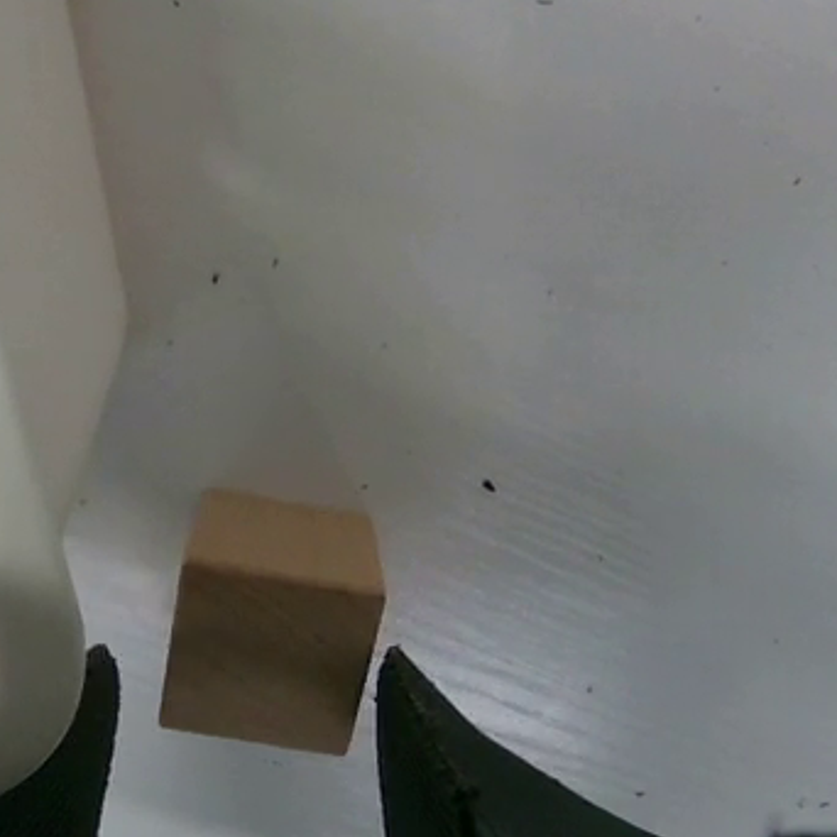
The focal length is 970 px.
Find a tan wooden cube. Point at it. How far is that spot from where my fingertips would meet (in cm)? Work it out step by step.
Where the fingertips would meet: pixel (239, 662), depth ≈ 14.9 cm
Tan wooden cube: pixel (282, 581), depth ≈ 13.8 cm
Forward = object depth - fingertip depth = 13.8 - 14.9 = -1.1 cm
Right of the fingertips ≈ 0.7 cm
Down from the fingertips ≈ -1.3 cm
Total distance = sqrt(forward^2 + right^2 + down^2) = sqrt((-1.1)^2 + 0.7^2 + (-1.3)^2) = 1.8 cm
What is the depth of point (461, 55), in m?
0.14
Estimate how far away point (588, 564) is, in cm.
17.0
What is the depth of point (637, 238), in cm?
14.8
